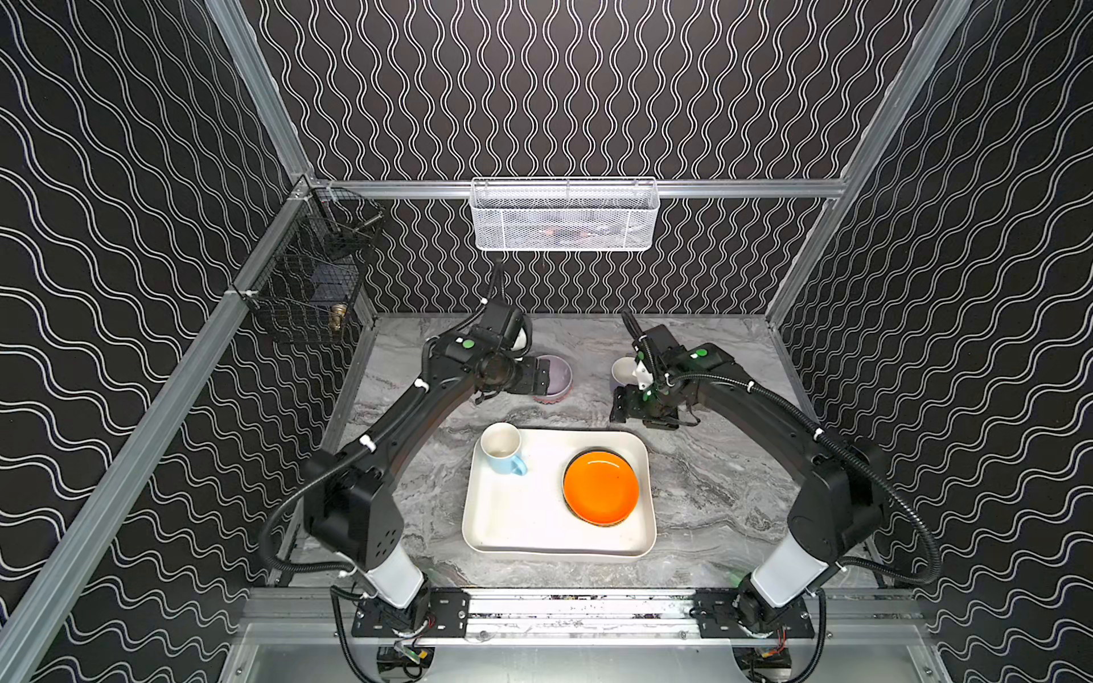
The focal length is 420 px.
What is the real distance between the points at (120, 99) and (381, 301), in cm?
71.7
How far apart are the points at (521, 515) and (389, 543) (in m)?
0.404
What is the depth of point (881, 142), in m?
0.856
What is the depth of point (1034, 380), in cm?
57.3
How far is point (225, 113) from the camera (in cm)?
71.9
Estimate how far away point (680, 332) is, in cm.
118.9
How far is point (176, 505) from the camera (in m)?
0.619
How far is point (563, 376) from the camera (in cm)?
101.4
